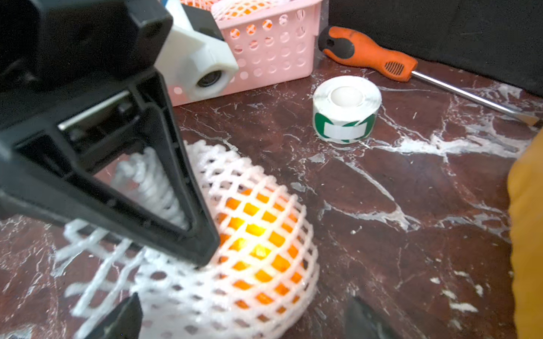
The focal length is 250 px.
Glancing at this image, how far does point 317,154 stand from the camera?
0.750 ft

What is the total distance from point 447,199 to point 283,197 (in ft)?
0.443

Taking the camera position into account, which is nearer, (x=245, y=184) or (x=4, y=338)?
(x=245, y=184)

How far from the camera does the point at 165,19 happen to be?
0.086 metres

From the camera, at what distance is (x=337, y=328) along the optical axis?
0.157m

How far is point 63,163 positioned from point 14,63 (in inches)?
1.11

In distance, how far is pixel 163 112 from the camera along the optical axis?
105mm

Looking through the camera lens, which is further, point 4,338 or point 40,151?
point 4,338

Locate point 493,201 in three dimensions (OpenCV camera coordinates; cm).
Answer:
(14.9, 2.0, 19.3)

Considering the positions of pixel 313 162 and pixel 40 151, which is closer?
pixel 40 151

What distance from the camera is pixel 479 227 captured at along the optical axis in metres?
0.184

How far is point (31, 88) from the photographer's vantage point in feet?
0.219

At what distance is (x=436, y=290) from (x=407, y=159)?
0.092 metres

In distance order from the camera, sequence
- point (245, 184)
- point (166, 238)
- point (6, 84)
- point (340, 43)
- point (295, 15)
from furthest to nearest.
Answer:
point (340, 43) → point (295, 15) → point (245, 184) → point (166, 238) → point (6, 84)

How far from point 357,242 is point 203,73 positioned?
148 millimetres

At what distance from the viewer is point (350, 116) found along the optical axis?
212 millimetres

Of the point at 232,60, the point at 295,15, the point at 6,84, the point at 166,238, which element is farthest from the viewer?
the point at 295,15

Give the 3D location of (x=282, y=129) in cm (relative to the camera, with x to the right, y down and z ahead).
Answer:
(0.9, -3.6, 24.9)

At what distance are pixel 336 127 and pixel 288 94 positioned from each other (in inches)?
3.13

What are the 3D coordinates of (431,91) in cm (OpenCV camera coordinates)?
(14.7, -6.8, 25.5)

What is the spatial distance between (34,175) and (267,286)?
0.301ft

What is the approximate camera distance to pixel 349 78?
9.32 inches

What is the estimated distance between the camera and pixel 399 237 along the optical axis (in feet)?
0.605
